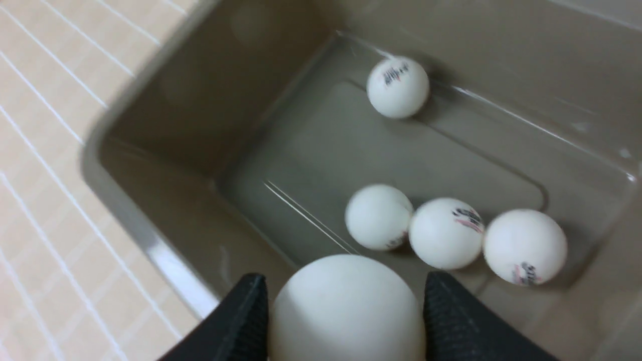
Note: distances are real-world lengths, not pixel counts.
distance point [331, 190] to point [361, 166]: 2.7 cm.
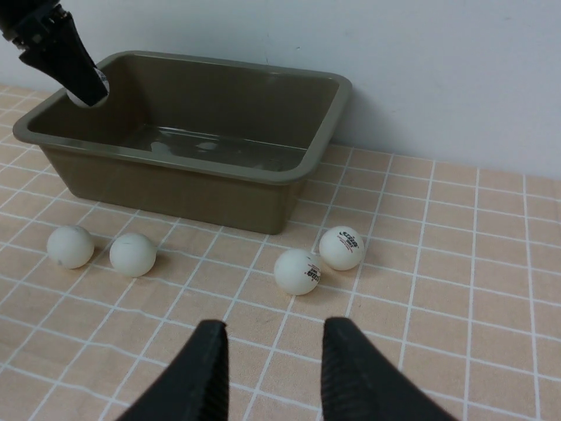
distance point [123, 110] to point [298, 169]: 32.2 cm.
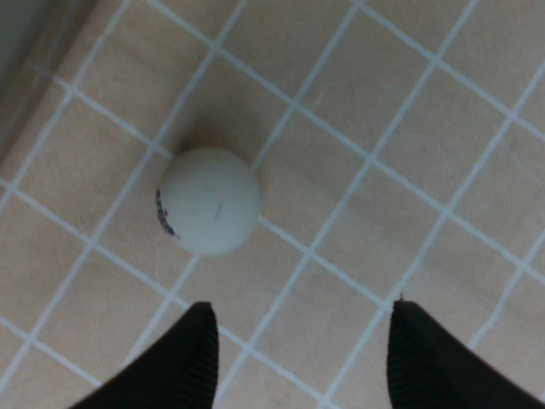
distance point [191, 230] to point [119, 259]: 5.1 cm.
